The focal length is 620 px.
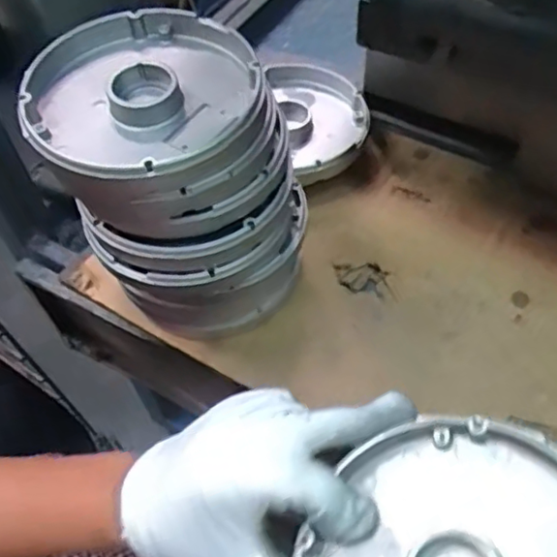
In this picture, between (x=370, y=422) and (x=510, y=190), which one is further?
(x=510, y=190)

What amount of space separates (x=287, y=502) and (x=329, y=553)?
43 millimetres

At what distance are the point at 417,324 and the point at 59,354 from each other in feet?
1.591

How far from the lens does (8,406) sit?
0.503 meters

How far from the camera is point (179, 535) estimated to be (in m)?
0.295

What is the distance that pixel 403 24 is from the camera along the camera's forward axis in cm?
43.8

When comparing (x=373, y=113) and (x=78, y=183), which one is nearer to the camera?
(x=78, y=183)

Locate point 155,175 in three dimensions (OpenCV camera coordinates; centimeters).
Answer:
(-6.5, -5.3, 34.2)

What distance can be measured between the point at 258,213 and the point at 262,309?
0.105 meters

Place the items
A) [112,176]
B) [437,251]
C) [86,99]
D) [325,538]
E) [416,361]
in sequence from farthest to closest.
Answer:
1. [437,251]
2. [416,361]
3. [86,99]
4. [112,176]
5. [325,538]

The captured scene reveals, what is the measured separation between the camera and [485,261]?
1.670 feet

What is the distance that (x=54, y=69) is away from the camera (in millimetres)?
406

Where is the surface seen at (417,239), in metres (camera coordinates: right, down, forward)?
(0.118, -0.031, 0.524)

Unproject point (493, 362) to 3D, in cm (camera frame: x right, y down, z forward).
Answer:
(16.2, 6.5, 45.9)

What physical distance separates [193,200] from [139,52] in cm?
12.6

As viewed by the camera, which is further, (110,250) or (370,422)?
(110,250)

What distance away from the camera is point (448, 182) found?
557 millimetres

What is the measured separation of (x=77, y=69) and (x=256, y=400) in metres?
0.246

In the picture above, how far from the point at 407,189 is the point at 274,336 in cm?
18.7

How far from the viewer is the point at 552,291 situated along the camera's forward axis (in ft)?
1.614

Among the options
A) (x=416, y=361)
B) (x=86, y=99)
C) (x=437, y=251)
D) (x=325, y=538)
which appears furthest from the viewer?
(x=437, y=251)

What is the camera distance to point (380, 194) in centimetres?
56.0

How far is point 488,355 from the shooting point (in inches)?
18.19
